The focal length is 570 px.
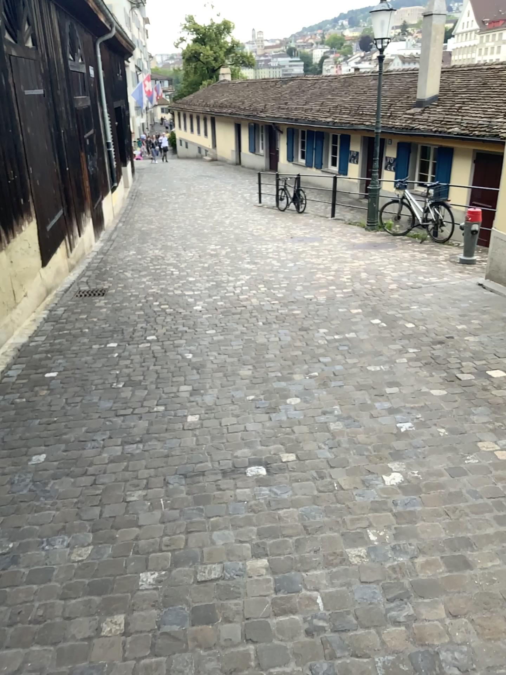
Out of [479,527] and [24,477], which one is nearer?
[479,527]

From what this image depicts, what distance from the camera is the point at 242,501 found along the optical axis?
2576 millimetres

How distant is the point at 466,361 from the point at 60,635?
316 centimetres

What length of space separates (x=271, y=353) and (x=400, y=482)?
2.01 metres

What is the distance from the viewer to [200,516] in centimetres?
248

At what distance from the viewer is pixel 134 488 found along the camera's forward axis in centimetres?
274

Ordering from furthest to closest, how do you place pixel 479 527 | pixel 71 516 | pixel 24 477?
pixel 24 477 > pixel 71 516 > pixel 479 527

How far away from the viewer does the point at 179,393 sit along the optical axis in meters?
3.85

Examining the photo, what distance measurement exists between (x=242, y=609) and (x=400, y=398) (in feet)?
6.35

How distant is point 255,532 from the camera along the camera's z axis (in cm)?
235

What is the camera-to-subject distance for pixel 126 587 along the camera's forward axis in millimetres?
2092

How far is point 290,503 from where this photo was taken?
253cm

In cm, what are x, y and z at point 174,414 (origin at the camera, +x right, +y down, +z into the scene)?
(-49, 53, 354)

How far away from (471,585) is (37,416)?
2770 millimetres

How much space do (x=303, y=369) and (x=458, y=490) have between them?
1.76m

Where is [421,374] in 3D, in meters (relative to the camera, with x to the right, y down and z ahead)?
(1.17, 0.30, 3.88)

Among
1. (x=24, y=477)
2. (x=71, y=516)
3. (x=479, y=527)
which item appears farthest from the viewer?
(x=24, y=477)

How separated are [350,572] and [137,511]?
3.28 feet

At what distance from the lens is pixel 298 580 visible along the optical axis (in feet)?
6.78

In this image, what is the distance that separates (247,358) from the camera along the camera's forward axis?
14.4ft

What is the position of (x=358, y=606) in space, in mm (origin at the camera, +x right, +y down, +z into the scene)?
(364, 944, 1931)
